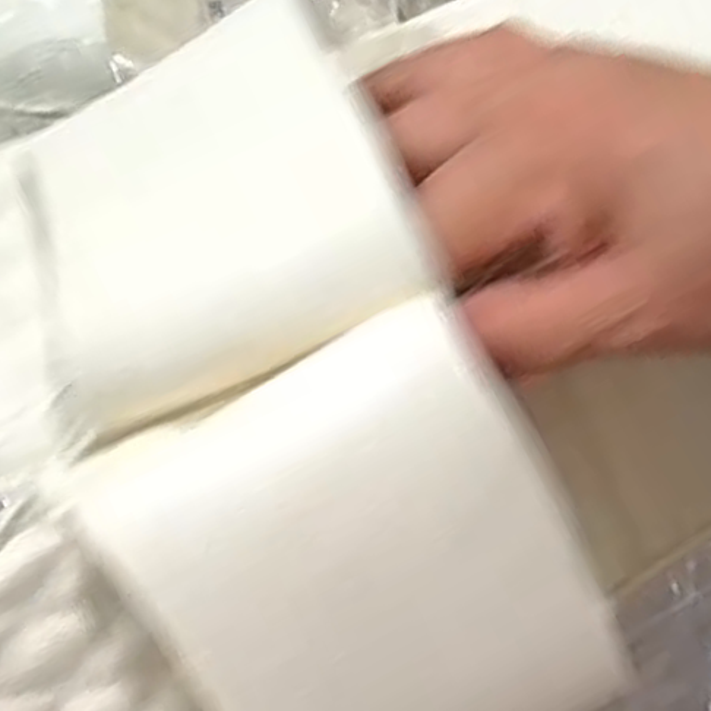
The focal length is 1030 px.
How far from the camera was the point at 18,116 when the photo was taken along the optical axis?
0.466 m

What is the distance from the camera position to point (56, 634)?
0.236 metres

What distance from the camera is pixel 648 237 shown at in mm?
204

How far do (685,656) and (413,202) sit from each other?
0.772 feet

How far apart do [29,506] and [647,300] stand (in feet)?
0.463

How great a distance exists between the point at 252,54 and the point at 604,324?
122 mm

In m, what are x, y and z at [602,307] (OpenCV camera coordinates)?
(0.051, -0.010, 0.212)

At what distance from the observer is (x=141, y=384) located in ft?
0.820

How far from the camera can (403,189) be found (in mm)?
224

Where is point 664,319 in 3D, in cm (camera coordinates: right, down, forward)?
(6.4, -0.8, 21.0)

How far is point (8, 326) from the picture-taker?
26.7cm

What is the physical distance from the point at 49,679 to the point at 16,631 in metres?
0.013

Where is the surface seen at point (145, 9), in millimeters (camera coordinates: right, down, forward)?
(-98, -163, 480)

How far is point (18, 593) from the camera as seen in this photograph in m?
0.235

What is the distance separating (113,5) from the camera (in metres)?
0.478

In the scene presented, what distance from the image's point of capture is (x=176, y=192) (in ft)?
0.883
